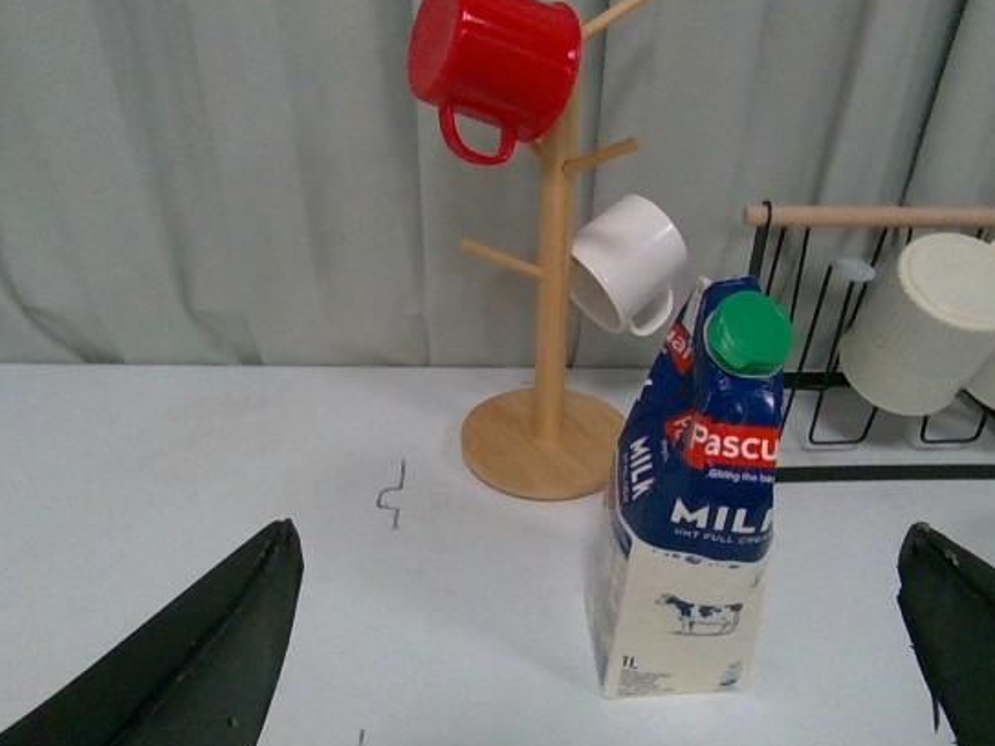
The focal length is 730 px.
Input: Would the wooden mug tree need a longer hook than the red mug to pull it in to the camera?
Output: Yes.
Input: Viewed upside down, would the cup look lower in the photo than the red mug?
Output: No.
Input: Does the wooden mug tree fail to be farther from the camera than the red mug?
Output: No.
